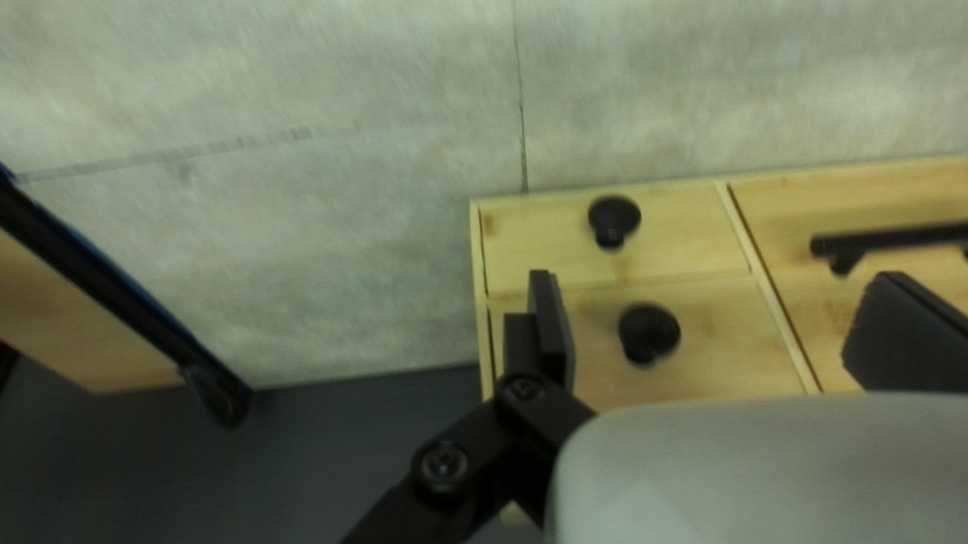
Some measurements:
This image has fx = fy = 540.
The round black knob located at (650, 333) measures 3.0 cm across.
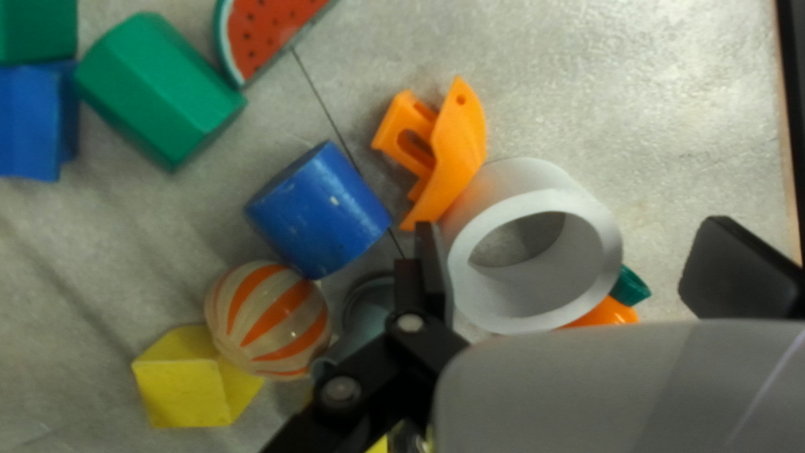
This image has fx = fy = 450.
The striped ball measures 5.0 cm across.
